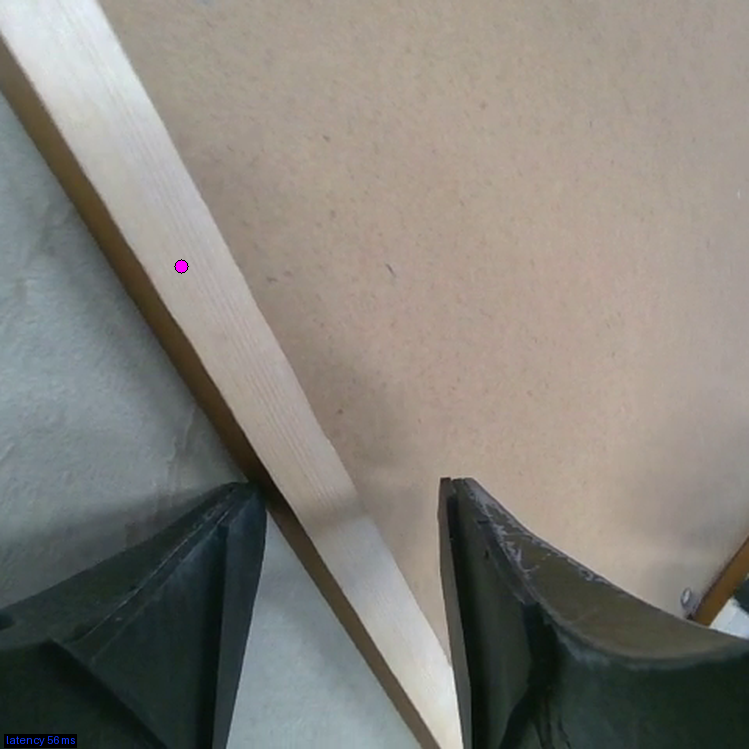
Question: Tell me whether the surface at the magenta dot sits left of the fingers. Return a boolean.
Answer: True

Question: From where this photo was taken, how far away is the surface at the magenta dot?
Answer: Roughly 12 centimeters

